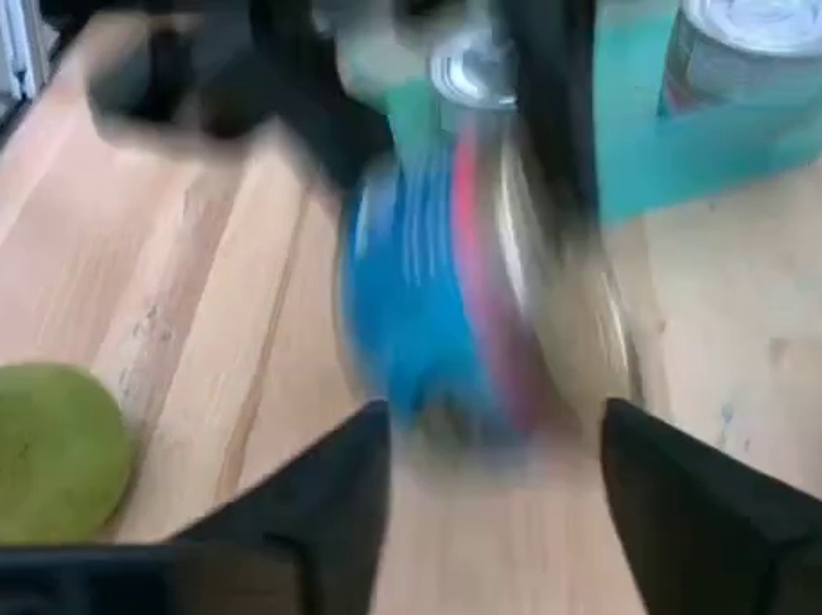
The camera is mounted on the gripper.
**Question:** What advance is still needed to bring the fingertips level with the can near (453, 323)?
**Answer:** 0.8 inches

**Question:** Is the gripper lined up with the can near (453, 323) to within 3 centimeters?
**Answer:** Yes

